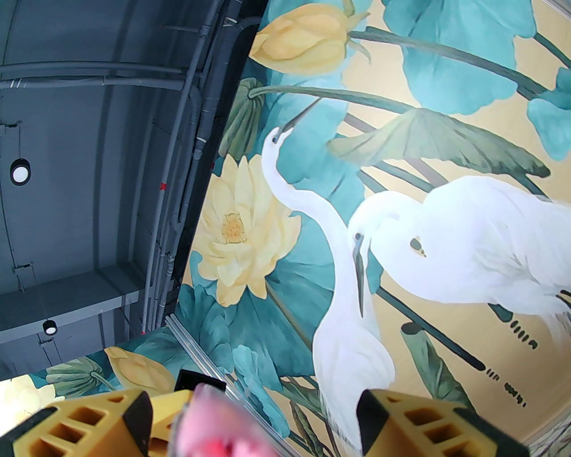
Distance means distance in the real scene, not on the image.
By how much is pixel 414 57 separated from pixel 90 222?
3217mm

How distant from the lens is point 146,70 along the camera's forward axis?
7.471 feet

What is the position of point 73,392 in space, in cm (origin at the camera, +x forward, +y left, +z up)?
(64.6, 53.8, -47.4)

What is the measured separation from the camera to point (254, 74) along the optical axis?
0.553 m

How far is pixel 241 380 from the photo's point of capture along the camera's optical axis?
2.581 feet

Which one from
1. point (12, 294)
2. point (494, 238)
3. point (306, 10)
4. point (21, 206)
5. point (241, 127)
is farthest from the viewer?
point (12, 294)

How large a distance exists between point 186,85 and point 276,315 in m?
2.100

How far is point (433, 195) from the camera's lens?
14.46 inches

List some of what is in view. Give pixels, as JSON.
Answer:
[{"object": "blurred pink packet", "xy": [209, 419]}]

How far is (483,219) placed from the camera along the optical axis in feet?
1.040

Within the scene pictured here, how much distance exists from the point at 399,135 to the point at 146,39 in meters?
2.635

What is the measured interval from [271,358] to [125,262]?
333.0 cm

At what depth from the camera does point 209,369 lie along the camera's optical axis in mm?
862

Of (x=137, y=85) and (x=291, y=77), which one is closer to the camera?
(x=291, y=77)

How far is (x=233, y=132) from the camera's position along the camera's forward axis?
2.055ft

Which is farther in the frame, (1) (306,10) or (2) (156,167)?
(2) (156,167)

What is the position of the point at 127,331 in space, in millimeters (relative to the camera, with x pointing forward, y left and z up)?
(3801, 1836, -1420)

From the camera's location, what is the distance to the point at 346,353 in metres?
0.521
